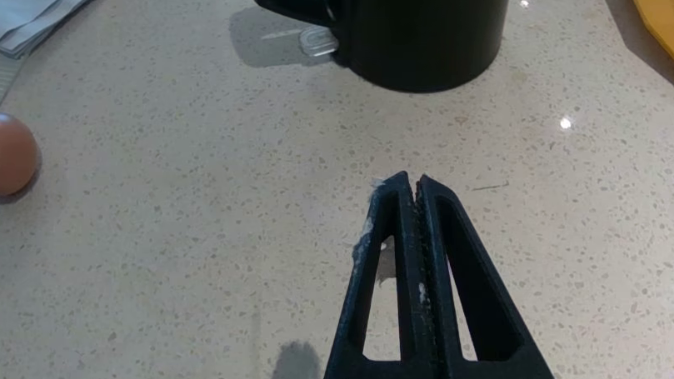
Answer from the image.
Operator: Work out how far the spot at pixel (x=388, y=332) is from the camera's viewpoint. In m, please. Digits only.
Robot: 0.293
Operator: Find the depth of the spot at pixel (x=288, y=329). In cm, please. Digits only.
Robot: 31.1
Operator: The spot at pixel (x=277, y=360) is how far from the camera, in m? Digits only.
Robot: 0.302
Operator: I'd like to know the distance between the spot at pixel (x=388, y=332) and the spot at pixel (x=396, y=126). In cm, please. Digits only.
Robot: 15.8
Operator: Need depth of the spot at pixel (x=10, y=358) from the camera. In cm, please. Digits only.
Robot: 31.2
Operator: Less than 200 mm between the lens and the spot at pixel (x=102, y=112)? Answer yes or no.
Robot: No
